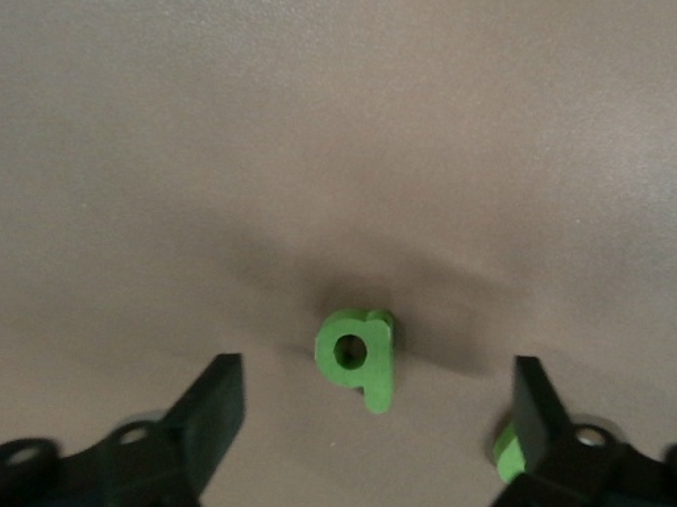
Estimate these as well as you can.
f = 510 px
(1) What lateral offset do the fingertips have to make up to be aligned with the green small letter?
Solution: Left by 8 millimeters.
